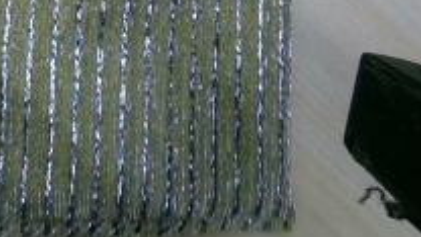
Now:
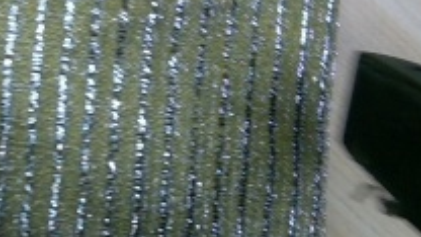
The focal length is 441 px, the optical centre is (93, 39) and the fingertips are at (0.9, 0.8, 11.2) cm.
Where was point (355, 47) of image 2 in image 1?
[308, 27]
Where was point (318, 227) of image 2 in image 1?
[284, 187]
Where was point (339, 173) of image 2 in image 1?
[300, 134]
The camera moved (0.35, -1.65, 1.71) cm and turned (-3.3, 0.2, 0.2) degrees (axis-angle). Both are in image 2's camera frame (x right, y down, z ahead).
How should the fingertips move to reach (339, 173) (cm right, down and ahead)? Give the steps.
In image 1: (300, 134)
Lens distortion: small
With the camera's turn undone = (300, 134) rotated by (3.3, -0.2, -0.2) degrees = (296, 107)
Disparity in y = 107 − 173 = -66 px
Pixels from centre = 107 − 39 = 68 px
Depth = (focal length × move down − pixels from centre × move ahead) ÷ disparity = (441 × (-1.65) − 68 × 1.71) ÷ (-66) = (-727.65 − 116.28) ÷ (-66) = -843.93 ÷ (-66) = 12.8 cm
Right of the camera = (x − centre x) × depth ÷ focal length = (339 − 93) × 12.8 ÷ 441 = 7.1 cm
Down from the camera = (y − centre y) × depth ÷ focal length = (173 − 39) × 12.8 ÷ 441 = 3.9 cm
From the fingertips = (right, down, depth) − fingertips = (7.1, 3.9, 12.8) − (0.9, 0.8, 11.2) = (6.2, 3.1, 1.6) cm
Between the fingers? no
